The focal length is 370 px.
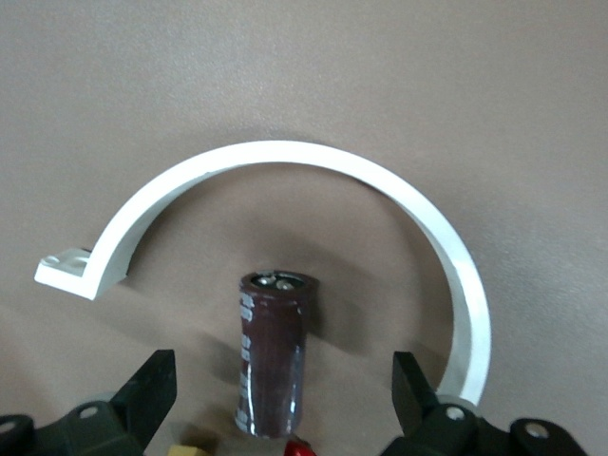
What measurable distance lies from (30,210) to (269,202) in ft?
0.357

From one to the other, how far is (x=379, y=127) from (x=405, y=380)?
9.7cm

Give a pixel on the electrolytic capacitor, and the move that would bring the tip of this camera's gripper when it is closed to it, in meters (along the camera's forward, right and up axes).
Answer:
[273,351], offset (-0.023, -0.003, 0.017)

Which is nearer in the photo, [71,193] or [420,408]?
[420,408]

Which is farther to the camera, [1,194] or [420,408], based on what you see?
[1,194]

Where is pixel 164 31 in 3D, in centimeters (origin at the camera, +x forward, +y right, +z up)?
(14.7, -5.7, 8.1)

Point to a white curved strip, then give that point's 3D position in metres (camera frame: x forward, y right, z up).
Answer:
(285, 151), at (0.130, -0.008, 0.028)

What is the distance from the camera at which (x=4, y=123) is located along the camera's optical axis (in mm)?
158

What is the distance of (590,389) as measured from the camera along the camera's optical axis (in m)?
0.164

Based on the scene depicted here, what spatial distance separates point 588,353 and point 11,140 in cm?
27.0

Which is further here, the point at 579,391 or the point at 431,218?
the point at 579,391

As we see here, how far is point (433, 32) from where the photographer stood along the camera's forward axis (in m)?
0.141

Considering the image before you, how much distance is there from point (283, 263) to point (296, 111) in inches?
2.54

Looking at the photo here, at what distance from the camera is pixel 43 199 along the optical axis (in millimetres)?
163

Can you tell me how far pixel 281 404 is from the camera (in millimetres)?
146

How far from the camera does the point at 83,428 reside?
0.097 metres

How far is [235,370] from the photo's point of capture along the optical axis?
0.569ft

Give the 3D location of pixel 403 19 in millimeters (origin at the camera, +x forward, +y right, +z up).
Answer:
(141, 37, 82)

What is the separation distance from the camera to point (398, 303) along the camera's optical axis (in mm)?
162
